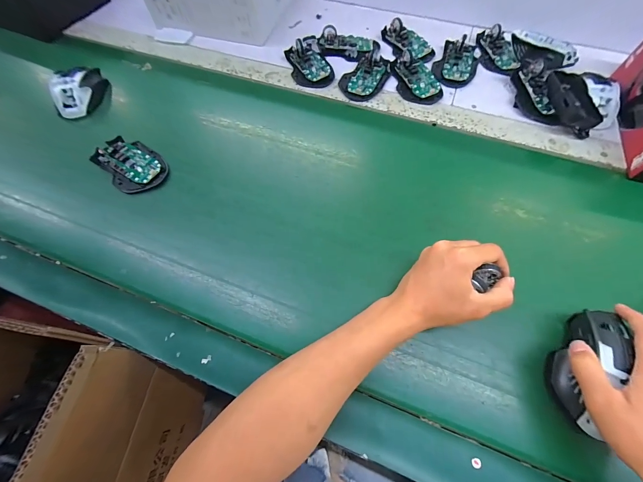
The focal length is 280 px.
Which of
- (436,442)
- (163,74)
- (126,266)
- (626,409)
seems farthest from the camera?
(163,74)

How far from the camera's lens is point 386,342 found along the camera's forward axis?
26.2cm

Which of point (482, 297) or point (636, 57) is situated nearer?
point (482, 297)

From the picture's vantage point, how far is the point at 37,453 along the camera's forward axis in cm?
21.8

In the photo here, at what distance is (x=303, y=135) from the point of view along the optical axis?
1.467 feet

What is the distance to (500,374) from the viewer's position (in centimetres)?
29.5

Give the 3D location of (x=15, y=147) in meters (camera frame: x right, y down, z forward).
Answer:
(-0.546, -0.166, 0.505)

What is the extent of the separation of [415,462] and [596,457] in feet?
0.590

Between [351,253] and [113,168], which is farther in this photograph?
[113,168]

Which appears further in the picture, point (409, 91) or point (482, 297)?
point (409, 91)

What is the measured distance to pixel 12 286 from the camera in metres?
0.349

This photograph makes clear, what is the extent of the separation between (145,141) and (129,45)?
0.283 m

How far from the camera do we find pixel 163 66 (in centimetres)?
54.1

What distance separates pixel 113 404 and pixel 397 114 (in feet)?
1.780

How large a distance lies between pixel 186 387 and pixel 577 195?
0.676m

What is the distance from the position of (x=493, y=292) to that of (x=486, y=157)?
0.833 feet

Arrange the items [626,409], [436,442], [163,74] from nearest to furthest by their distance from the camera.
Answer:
1. [626,409]
2. [436,442]
3. [163,74]

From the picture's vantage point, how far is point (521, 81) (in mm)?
467

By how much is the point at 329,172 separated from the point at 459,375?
0.989 ft

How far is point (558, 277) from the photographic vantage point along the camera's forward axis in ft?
1.444

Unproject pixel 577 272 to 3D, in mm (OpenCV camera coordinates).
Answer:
(398, 49, 440)

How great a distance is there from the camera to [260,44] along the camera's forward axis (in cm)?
55.1

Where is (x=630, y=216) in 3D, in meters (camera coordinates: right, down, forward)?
(0.456, -0.036, 0.418)
